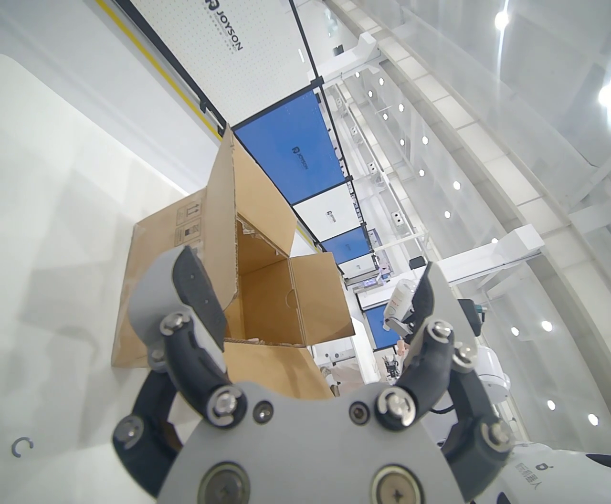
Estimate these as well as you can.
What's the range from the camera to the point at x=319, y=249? Somewhere near 4.935m.
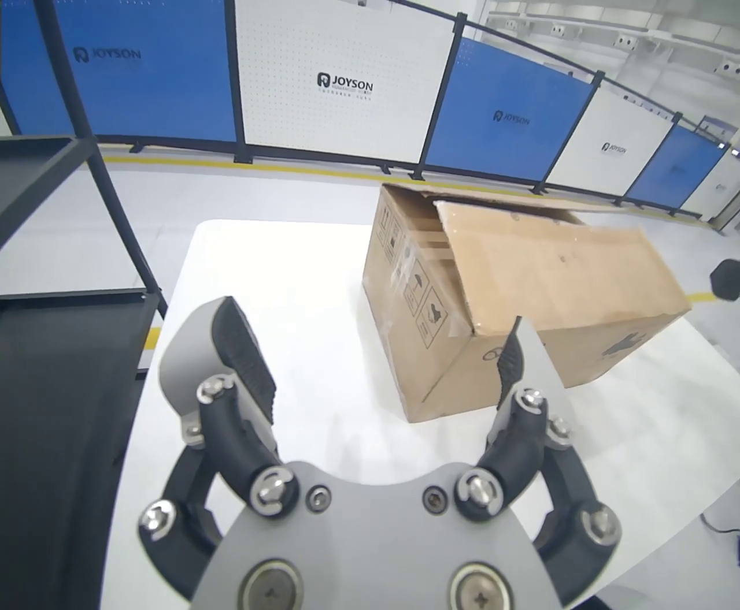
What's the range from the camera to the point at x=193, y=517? Somewhere near 0.067m.
